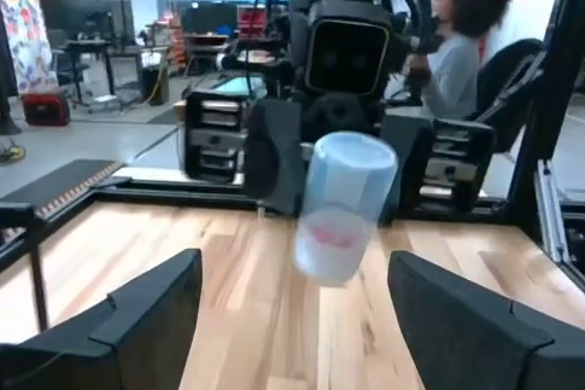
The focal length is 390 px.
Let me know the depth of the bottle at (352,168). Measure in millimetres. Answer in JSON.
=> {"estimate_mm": 153}
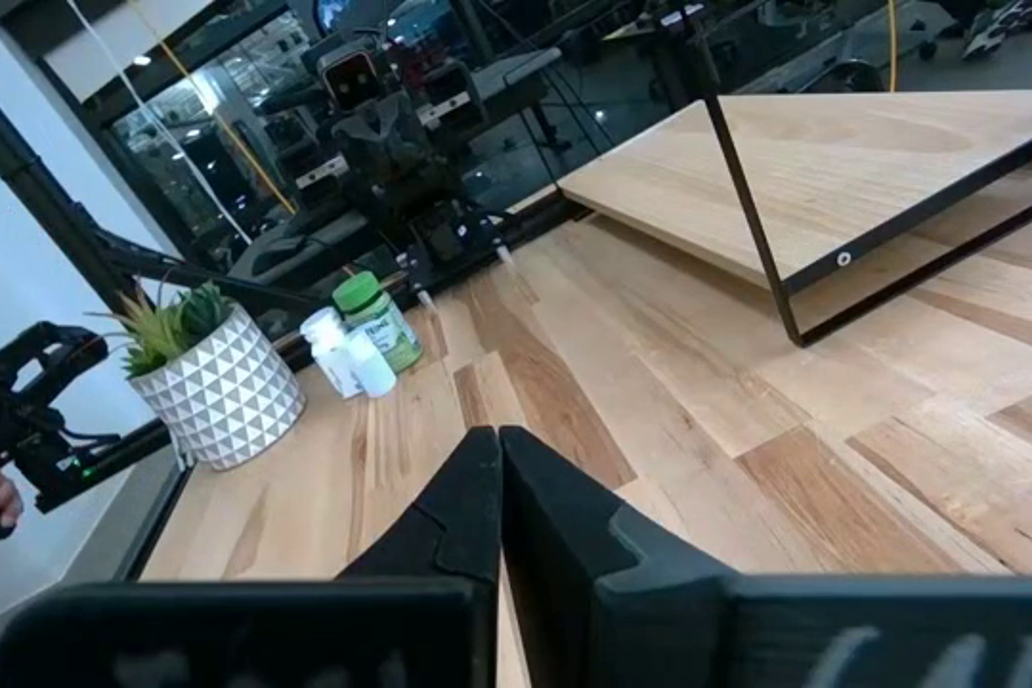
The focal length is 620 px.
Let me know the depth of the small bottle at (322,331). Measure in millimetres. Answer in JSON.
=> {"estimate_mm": 594}
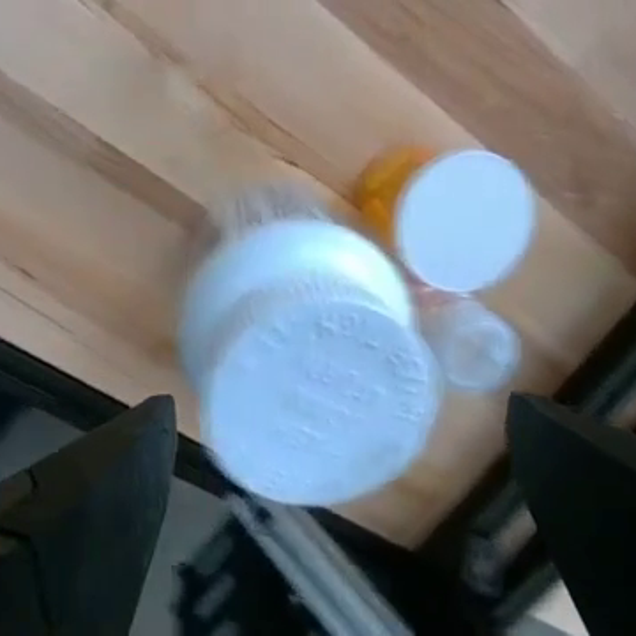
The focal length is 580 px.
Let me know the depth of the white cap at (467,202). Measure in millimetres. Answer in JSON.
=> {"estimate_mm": 178}
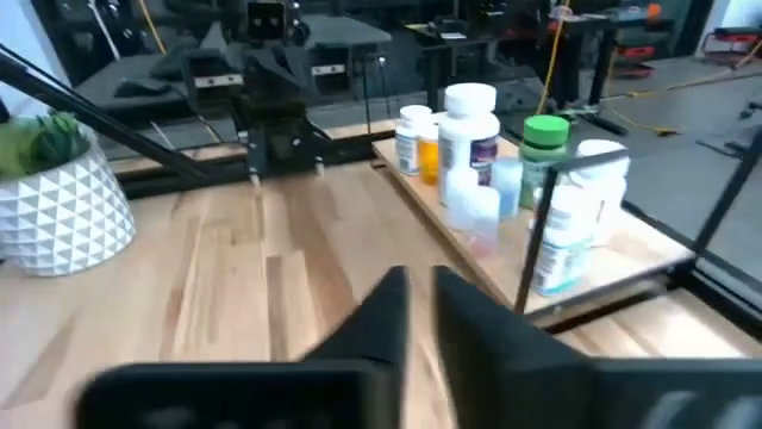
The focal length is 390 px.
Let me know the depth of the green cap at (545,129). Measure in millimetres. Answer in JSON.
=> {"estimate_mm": 384}
